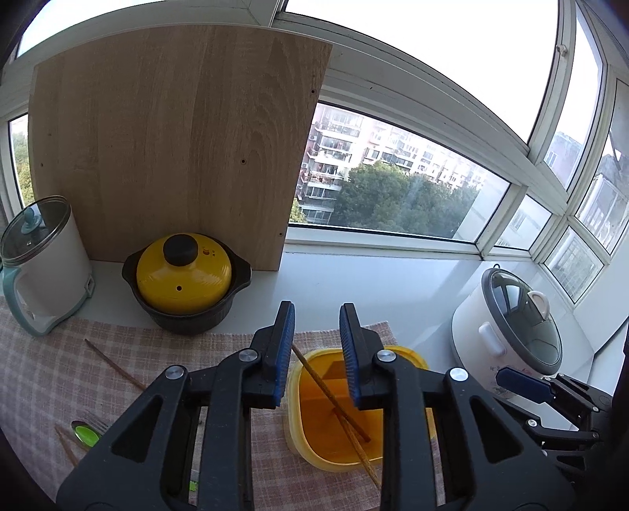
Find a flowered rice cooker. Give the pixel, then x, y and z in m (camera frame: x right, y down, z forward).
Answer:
(515, 326), at (0.341, 0.133, 0.291)

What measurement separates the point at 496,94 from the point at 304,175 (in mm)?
601

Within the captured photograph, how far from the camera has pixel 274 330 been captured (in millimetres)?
91

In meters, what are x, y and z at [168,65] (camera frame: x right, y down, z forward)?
(-0.202, -0.250, 0.214)

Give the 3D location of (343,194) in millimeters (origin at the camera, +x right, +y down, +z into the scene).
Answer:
(66, -125, 550)

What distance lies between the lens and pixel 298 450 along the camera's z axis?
13.7cm

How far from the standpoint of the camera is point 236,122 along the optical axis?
0.975 feet

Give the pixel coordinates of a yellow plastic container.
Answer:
(293,409)

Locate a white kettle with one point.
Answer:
(43,267)

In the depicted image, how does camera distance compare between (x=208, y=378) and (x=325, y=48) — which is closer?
(x=208, y=378)

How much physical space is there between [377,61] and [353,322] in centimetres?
39.3

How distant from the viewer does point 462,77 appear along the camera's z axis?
0.394 metres

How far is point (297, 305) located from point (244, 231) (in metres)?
0.159

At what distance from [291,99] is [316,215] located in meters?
0.307

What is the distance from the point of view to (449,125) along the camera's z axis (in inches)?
15.64

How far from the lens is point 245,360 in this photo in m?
0.071

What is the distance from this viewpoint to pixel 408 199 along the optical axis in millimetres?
601

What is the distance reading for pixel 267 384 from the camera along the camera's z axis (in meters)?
0.065

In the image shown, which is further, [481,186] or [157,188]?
[481,186]

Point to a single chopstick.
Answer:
(114,366)

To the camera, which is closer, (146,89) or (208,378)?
(208,378)

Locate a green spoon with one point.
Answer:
(87, 432)

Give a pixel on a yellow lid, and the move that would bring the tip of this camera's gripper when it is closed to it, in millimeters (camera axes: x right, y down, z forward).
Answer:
[183,279], offset (-168, 5, 146)
